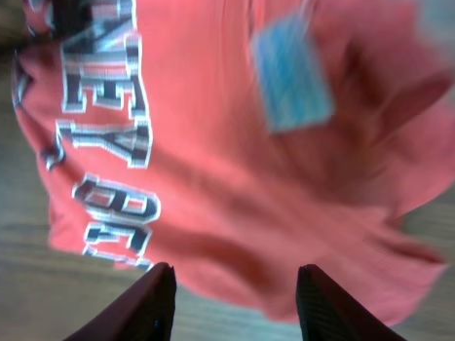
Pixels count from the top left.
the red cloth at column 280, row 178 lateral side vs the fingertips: right
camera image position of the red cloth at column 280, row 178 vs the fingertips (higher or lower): higher
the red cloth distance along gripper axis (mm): 88
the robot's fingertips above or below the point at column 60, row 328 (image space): above
